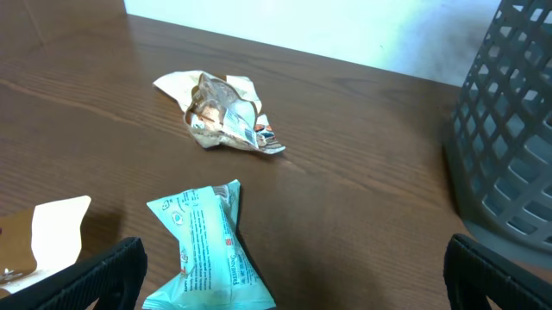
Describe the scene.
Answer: A dark brown wooden surface holds a teal packet with printing on it, a crumpled wrapper and a brown and white item at the left edge. A grey perforated basket or bin stands on the right. Black gripper tips show at the lower left and lower right.
Which is closer to the camera if you compare the teal snack pack near (211, 251) and the spot at pixel (336, 86)?
Answer: teal snack pack near (211, 251)
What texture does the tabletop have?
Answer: Dark wood grain
Tell me which of the spot at pixel (128, 145) and the spot at pixel (24, 238) sits nearer to the lens.
Answer: spot at pixel (24, 238)
Which lies at the greater depth: the spot at pixel (174, 201) or the spot at pixel (464, 165)?
Answer: spot at pixel (464, 165)
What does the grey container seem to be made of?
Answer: It seems to be made of plastic.
